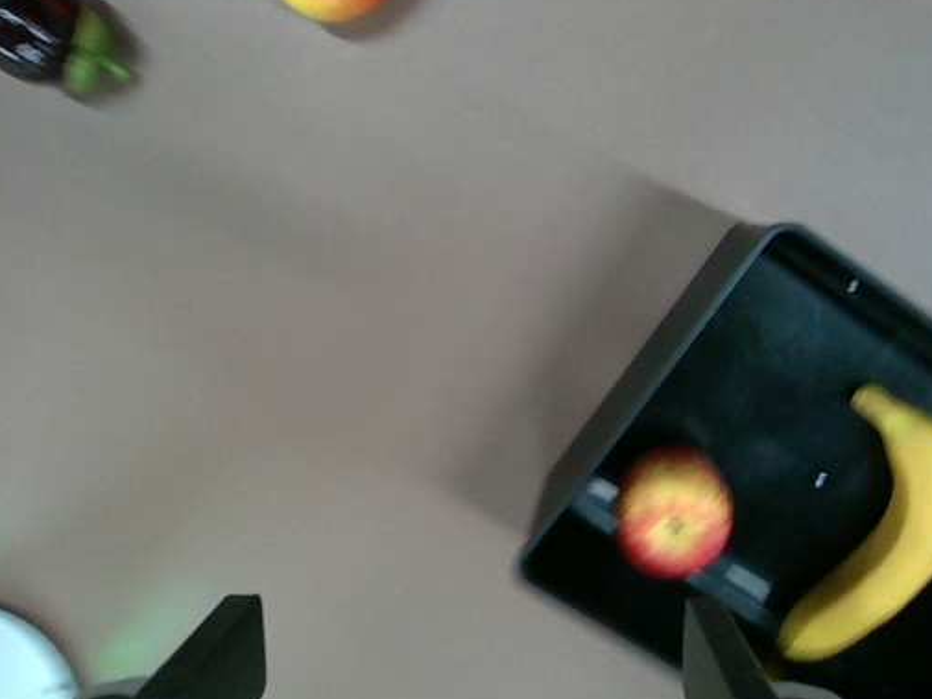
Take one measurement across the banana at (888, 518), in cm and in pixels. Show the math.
Physical size ≈ 16.2 cm
Endpoints: (849, 646), (922, 412)
Size in pixels = √((922 - 849)² + (646 - 412)²) = 245 px
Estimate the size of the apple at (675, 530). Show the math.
Physical size ≈ 7.8 cm
Endpoints: (675, 447), (675, 578)
Size in pixels = 578 - 447 = 131 px
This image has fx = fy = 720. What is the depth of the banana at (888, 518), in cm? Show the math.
Distance from the camera = focal length · physical size / size in pixels = 720 · 16.2 / 245 = 47.6 cm
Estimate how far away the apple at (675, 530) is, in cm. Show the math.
Distance from the camera = focal length · physical size / size in pixels = 720 · 7.8 / 131 = 42.9 cm
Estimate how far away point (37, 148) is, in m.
0.46
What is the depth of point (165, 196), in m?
0.46
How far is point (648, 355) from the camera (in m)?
0.42
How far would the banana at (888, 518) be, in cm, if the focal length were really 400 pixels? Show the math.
Distance from the camera = focal length · physical size / size in pixels = 400 · 16.2 / 245 = 26.4 cm
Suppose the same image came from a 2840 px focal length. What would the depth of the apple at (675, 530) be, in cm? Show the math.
Distance from the camera = focal length · physical size / size in pixels = 2840 · 7.8 / 131 = 169.1 cm
